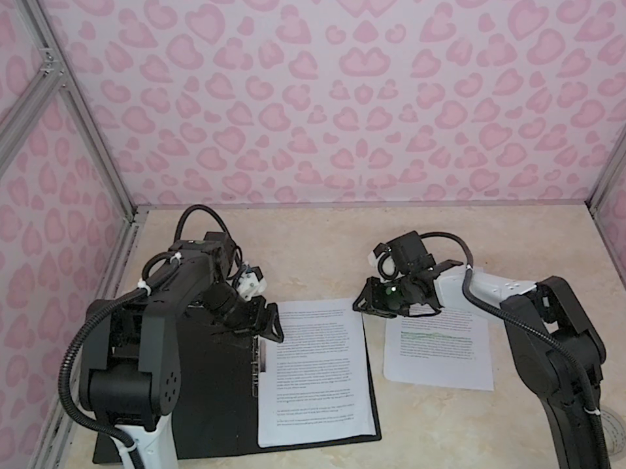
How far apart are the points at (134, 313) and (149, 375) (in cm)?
7.6
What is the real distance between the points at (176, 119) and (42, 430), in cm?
67.4
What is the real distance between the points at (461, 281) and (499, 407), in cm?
31.9
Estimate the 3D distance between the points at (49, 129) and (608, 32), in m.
1.09
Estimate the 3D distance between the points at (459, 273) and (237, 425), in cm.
47.3
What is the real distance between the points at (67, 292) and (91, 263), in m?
0.11
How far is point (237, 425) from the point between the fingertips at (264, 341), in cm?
15.5
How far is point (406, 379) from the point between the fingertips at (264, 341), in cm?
28.1
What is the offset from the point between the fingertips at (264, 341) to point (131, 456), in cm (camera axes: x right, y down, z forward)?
-10.0, 6.3, -36.6
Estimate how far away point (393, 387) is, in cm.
93.5
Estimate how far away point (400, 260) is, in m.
0.88
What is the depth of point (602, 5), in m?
0.90
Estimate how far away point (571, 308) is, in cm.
61.1
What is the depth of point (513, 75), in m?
1.01
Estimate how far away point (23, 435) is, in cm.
86.9
